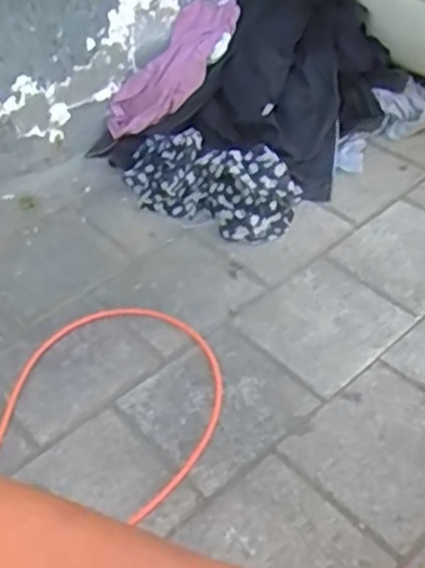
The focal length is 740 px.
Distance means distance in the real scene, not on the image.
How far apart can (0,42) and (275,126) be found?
1.803 ft

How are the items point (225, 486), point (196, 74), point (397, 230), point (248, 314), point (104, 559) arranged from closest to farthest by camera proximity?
point (104, 559), point (225, 486), point (248, 314), point (397, 230), point (196, 74)

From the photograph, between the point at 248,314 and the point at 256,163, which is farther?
the point at 256,163

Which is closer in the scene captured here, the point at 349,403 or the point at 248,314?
the point at 349,403

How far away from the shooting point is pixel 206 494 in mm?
1040

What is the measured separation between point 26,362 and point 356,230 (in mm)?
652

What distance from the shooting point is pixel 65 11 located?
1.447 m

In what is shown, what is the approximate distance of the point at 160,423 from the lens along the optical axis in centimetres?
112.9

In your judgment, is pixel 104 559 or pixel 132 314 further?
pixel 132 314

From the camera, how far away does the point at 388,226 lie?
4.652 ft

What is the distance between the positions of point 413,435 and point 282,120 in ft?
2.350

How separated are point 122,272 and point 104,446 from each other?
371 mm

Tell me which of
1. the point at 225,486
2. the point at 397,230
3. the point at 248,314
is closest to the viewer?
the point at 225,486

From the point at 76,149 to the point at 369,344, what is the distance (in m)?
0.773

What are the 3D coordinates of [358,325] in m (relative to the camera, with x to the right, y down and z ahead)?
(0.246, 0.068, 1.236)

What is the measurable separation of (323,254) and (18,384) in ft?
1.920

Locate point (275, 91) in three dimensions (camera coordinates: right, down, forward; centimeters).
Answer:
(13.2, -40.4, 152.1)

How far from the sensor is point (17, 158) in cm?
150.4

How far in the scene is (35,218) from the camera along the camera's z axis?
150.5cm

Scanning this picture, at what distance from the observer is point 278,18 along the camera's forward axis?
1620 millimetres

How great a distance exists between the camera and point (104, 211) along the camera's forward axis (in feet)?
4.917

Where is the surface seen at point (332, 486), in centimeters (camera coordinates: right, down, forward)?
(16.7, 28.0, 102.9)

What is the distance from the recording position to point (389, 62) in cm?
165.6
